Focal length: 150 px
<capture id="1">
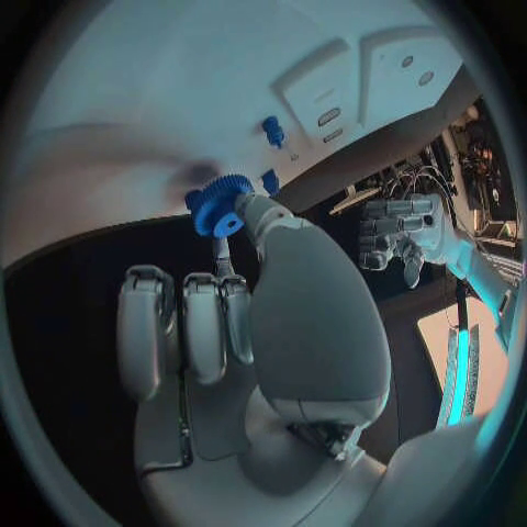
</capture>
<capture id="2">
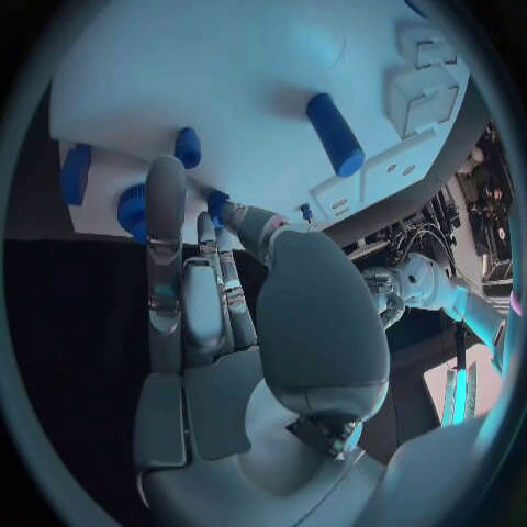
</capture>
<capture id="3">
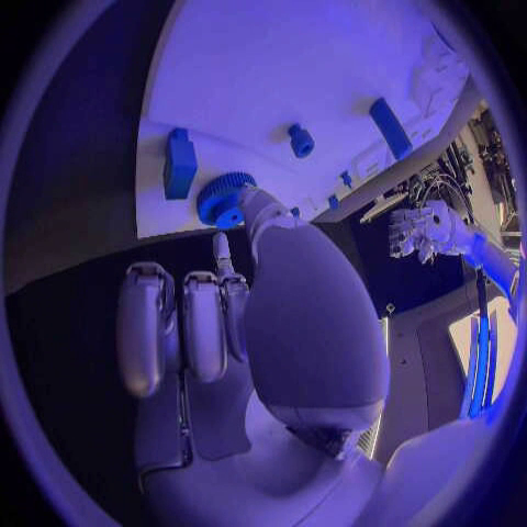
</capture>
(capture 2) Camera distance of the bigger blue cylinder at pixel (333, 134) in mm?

52 mm

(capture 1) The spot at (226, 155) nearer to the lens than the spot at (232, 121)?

no

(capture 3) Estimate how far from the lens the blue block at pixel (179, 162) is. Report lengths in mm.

54 mm

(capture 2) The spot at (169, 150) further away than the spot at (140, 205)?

no

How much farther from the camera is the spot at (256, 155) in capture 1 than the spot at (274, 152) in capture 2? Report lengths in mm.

45 mm

